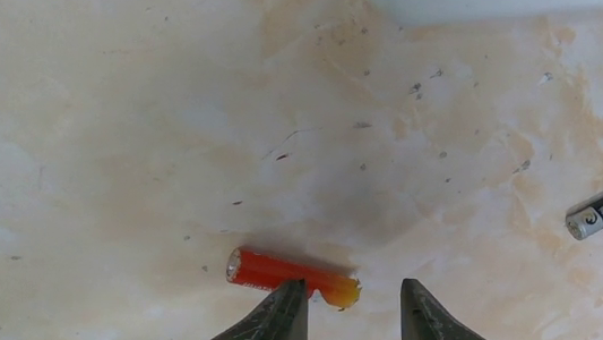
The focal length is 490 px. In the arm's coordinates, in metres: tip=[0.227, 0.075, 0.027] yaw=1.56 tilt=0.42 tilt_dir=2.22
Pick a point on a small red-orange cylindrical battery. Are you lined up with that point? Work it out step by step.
Small red-orange cylindrical battery: at (258, 270)
Spot straight below the gripper: (335, 257)
Error right in the picture ≈ -0.026 m
Error up in the picture ≈ 0.006 m, after correcting for the viewing angle (in raw pixels, the point is below the landing spot)
Picture right, in the arm's axes = (cos(yaw), sin(yaw)) = (cos(1.56), sin(1.56)) = (0.011, 1.000)
Picture up, in the arm's axes = (-sin(yaw), cos(yaw)) = (-1.000, 0.011)
Move = error right × picture right + error up × picture up = -0.026 × (0.011, 1.000) + 0.006 × (-1.000, 0.011) = (-0.006, -0.026) m
New position = tip + move = (0.227, 0.075) + (-0.006, -0.026) = (0.221, 0.049) m
Distance to move = √((-0.006)² + (-0.026)²) = 0.027 m
Lined up (within 0.02 m)? 0.027 ≥ 0.02, so no
